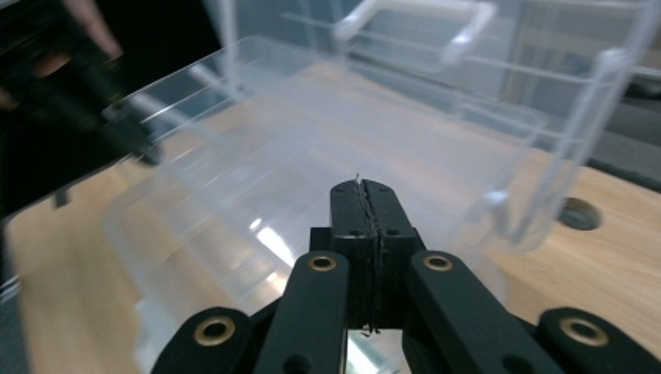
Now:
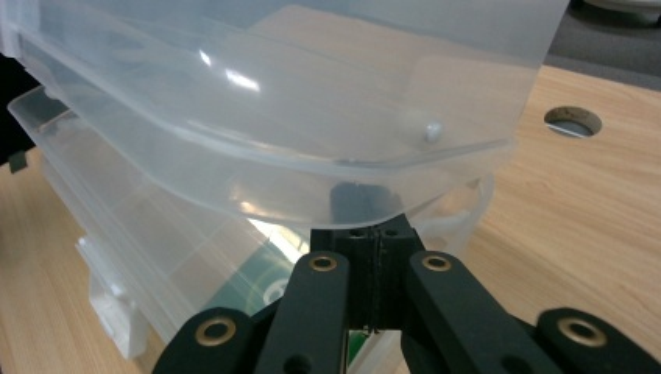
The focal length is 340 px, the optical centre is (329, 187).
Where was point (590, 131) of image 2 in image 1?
[592, 224]
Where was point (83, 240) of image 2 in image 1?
[139, 305]
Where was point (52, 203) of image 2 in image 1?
[91, 243]
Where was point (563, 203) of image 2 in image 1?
[565, 295]
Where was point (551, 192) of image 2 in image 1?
[554, 283]
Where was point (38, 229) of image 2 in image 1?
[77, 269]
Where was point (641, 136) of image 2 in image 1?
[638, 235]
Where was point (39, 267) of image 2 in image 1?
[77, 307]
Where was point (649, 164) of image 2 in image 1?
[645, 264]
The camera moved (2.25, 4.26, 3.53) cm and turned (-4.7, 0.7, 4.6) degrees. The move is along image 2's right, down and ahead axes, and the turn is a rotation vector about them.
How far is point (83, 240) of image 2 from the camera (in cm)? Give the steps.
Same point in image 1: (139, 305)
Lens distortion: small
Without the rotation = (139, 305) rotated by (4.7, -0.7, -4.6) degrees = (147, 290)
Disparity in x = 147 - 83 = 64 px
Pixels from centre = 147 - 329 = -182 px
Depth = (focal length · move right - pixels from centre · move ahead) / disparity = (340 · 2.25 - (-182) · 3.53) / 64 = (765 - (-642.46)) / 64 = 1407.46 / 64 = 22.0 cm
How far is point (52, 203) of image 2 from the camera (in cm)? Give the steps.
Same point in image 1: (91, 243)
Lens distortion: small
Without the rotation = (91, 243) rotated by (4.7, -0.7, -4.6) degrees = (92, 234)
Disparity in x = 92 - 52 = 40 px
Pixels from centre = 92 - 329 = -237 px
Depth = (focal length · move right - pixels from centre · move ahead) / disparity = (340 · 2.25 - (-237) · 3.53) / 40 = (765 - (-836.61)) / 40 = 1601.61 / 40 = 40.0 cm
